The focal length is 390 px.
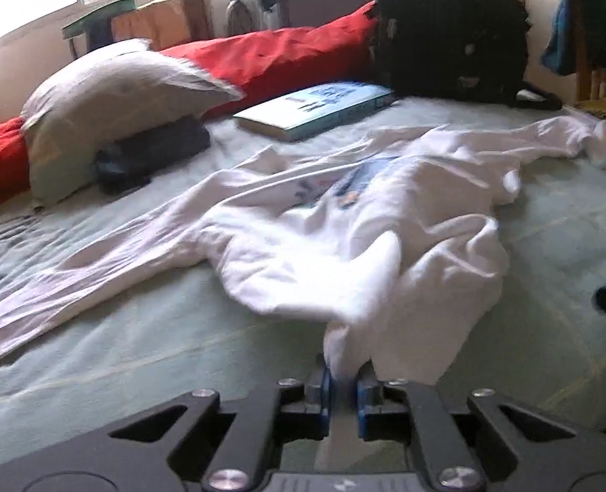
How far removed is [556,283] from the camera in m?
0.282

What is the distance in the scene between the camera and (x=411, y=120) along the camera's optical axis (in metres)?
0.646

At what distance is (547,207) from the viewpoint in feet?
1.224

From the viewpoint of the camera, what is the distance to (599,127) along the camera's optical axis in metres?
0.449

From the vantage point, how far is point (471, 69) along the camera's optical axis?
2.364ft

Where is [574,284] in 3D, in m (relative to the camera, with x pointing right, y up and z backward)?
(0.232, -0.030, -0.278)

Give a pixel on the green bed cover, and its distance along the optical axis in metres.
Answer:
(585, 210), 0.362 metres

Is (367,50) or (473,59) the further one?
(367,50)

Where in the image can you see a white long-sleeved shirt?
[375, 232]

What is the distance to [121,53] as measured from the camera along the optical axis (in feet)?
2.610

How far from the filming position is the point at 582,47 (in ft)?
3.282

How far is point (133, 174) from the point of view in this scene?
58.8 centimetres

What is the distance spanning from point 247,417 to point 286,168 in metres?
0.456

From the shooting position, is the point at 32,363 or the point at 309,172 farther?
the point at 309,172

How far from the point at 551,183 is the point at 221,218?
393 millimetres

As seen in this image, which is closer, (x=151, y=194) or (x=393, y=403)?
(x=393, y=403)

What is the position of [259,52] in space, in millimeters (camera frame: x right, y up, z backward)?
(-124, 509, -941)

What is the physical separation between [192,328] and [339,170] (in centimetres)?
25.3

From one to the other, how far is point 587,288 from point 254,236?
0.974 feet
